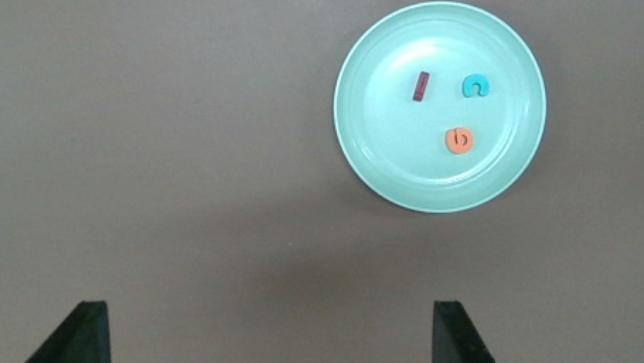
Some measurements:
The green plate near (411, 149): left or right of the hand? right
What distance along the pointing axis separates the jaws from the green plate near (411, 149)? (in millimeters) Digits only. 365
